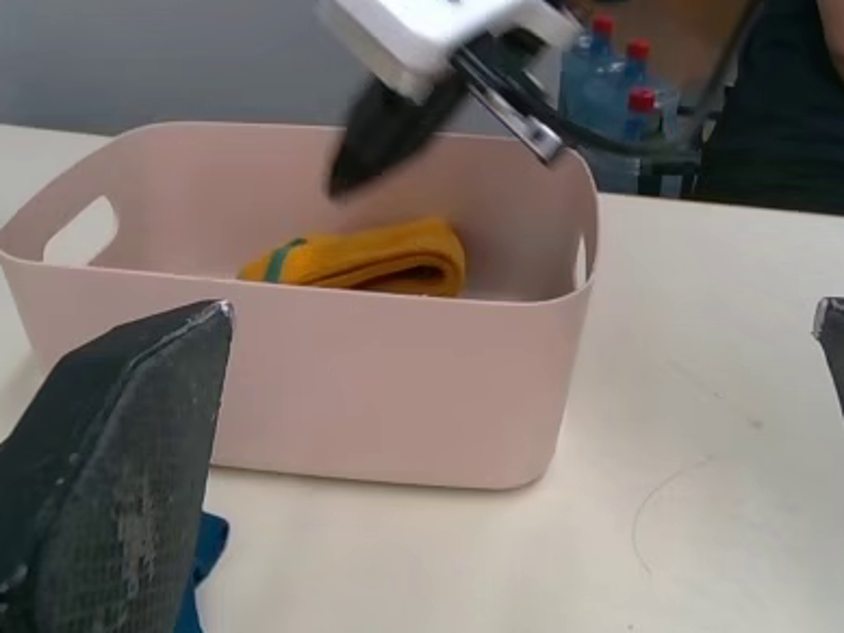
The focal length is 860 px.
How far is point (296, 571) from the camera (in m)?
0.307
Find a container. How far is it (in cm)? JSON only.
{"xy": [194, 224], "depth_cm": 46.8}
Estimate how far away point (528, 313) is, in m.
0.286
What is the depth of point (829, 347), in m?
0.100
